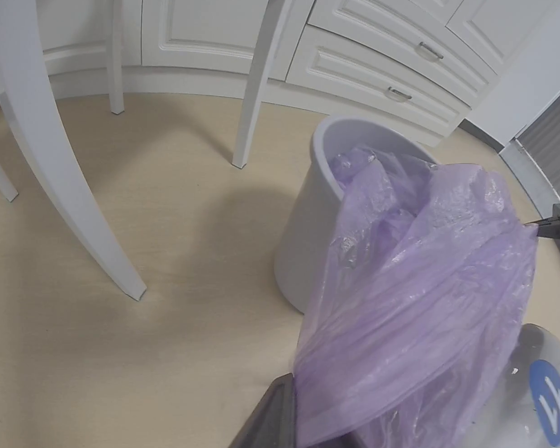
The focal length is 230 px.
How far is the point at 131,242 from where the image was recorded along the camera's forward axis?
35.1 cm

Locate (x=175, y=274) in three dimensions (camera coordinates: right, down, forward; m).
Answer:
(-0.163, 0.074, 0.342)

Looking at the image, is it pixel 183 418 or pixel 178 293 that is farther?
pixel 178 293

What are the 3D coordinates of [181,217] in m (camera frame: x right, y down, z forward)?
(-0.175, -0.014, 0.403)

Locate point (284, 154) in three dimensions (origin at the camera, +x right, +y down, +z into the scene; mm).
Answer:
(10, -174, 584)

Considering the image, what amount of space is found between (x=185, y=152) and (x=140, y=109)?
0.748 ft

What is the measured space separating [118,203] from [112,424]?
355 millimetres

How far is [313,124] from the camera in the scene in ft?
2.36

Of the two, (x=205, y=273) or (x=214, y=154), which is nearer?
(x=205, y=273)

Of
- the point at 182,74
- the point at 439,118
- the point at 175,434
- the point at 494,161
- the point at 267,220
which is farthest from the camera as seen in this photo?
the point at 494,161

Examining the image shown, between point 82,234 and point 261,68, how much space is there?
0.34 metres

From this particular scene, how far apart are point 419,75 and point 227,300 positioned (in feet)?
2.93

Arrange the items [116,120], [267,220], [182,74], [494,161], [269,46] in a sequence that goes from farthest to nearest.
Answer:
[494,161]
[182,74]
[116,120]
[267,220]
[269,46]

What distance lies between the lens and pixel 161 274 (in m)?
0.34

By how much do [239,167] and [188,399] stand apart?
44.0cm

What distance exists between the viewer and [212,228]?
1.336 ft

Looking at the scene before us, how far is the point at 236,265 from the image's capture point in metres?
0.38

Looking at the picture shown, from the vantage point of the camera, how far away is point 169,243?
0.37 m

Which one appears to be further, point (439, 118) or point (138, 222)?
point (439, 118)

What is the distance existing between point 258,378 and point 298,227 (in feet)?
0.72

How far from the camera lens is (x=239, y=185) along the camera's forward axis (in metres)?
0.48

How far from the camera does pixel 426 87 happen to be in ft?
2.31

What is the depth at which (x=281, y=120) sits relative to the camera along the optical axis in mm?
679
